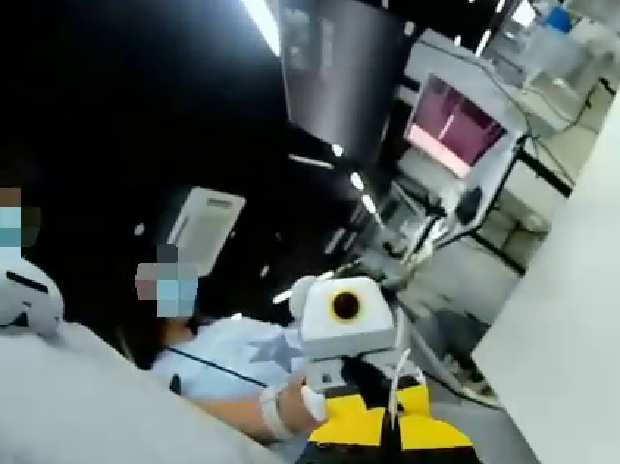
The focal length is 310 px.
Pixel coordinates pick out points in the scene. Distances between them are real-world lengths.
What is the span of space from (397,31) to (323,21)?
180 mm

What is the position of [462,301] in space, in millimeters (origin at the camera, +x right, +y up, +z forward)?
(905, -414, 1670)

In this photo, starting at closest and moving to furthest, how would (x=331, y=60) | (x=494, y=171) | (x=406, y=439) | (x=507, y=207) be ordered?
1. (x=406, y=439)
2. (x=494, y=171)
3. (x=331, y=60)
4. (x=507, y=207)

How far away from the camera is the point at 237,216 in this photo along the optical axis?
3.168 meters

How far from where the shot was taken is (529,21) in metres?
3.144

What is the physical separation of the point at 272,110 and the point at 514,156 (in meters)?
2.721

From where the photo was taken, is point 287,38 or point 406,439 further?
point 287,38

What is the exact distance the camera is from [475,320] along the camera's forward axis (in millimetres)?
1575

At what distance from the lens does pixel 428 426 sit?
84 millimetres

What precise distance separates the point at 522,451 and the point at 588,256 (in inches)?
10.23

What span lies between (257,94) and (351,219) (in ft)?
9.051

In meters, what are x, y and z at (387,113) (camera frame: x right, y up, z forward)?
(0.184, 0.310, 0.747)

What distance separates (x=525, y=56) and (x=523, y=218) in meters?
1.513

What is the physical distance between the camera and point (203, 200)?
2564 mm

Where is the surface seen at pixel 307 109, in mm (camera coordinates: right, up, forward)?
(-23, 396, 956)

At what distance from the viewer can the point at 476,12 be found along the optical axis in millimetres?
3638

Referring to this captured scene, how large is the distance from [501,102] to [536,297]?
4.079 meters

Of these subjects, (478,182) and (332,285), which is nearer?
(332,285)

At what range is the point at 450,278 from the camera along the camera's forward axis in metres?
1.684

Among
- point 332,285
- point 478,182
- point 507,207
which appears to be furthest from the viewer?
point 507,207

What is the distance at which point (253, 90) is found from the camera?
2.530 meters

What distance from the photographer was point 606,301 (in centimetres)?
20.2

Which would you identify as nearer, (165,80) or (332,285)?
(332,285)
